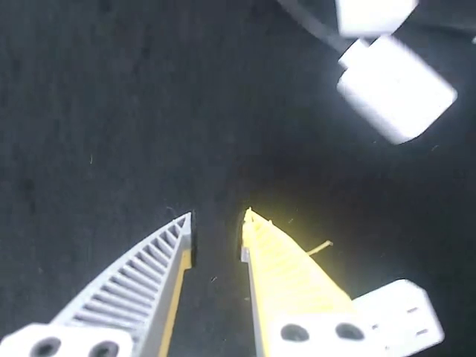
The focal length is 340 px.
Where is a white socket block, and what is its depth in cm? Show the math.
Position in the image: (361, 18)
Opposite edges: (338, 18), (406, 18)
Size in the image = 406 − 338 = 68 px
Real size ≈ 3.4 cm
Distance from the camera = focal length × real size ÷ size in the image = 340 × 3.4 ÷ 68 = 17.0 cm
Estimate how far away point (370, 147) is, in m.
0.189
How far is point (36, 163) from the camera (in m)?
0.192
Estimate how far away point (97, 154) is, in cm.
19.1
